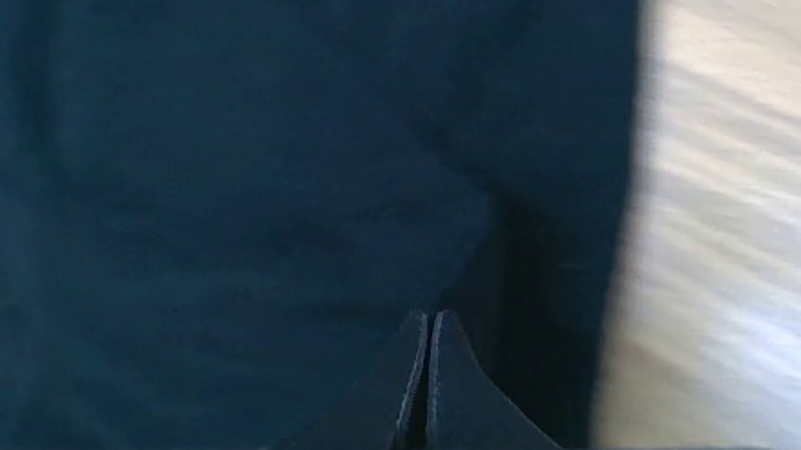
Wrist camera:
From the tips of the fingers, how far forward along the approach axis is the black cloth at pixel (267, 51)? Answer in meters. 0.116 m ahead.
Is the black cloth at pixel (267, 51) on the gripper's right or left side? Confirmed: left.
